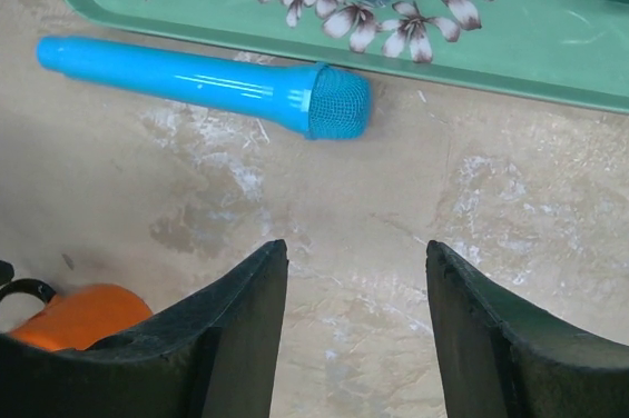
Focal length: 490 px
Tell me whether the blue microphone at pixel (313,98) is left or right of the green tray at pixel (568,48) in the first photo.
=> Left.
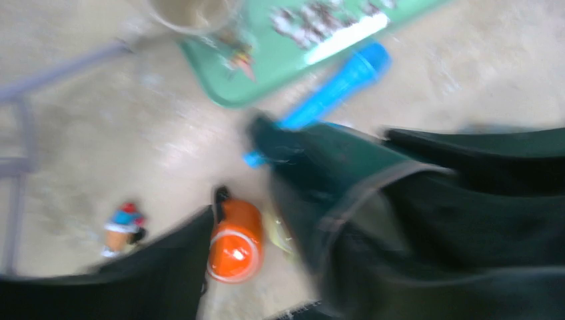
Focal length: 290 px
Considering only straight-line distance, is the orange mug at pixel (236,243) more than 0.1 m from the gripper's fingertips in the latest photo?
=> Yes.
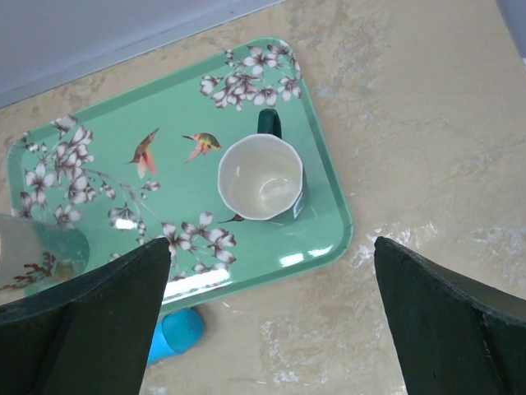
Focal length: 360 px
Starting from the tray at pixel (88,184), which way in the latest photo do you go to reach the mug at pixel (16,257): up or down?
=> Down.
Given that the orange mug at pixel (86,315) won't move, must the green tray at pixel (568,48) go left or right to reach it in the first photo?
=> Left.
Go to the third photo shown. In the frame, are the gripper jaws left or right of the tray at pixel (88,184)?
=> Right.
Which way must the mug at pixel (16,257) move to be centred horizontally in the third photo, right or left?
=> Right.
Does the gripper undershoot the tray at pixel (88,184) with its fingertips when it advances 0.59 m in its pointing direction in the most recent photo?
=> No.
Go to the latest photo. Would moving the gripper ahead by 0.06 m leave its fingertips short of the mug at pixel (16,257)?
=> Yes.
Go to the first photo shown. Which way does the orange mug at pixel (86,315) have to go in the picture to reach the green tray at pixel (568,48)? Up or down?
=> Up.
